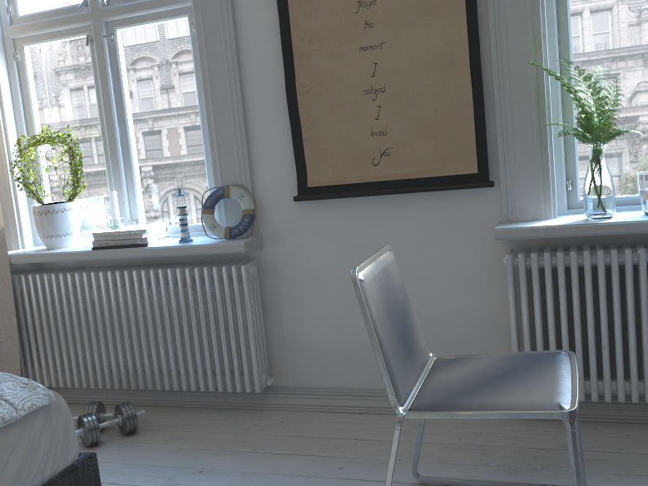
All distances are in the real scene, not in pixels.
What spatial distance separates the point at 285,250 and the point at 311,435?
2.48 ft

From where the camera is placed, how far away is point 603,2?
2690mm

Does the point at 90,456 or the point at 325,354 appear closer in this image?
the point at 90,456

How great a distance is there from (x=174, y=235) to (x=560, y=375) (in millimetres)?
1925

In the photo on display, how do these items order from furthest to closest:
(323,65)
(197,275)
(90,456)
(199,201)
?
(199,201)
(197,275)
(323,65)
(90,456)

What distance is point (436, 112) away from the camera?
2.77m

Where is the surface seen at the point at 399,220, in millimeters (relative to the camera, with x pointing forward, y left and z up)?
(2920, -297, 87)

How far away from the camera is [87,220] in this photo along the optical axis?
138 inches

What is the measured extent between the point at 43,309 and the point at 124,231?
60cm

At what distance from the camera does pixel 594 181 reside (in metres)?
2.58

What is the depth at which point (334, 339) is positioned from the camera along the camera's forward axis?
309cm

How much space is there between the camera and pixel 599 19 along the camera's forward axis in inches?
106

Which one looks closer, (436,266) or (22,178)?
(436,266)

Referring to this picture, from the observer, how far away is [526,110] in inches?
106

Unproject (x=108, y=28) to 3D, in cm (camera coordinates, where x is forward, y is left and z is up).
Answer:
(328, 97, 97)

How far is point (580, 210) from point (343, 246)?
0.91 meters

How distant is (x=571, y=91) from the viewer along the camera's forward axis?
2.54m

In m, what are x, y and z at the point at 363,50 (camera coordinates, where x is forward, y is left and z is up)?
(2.81, -0.15, 0.73)

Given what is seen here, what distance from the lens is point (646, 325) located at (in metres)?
2.57

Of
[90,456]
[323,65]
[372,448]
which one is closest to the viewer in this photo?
[90,456]

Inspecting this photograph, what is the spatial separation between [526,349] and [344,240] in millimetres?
810

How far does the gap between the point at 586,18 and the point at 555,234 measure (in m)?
0.81

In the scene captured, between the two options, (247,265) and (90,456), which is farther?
(247,265)
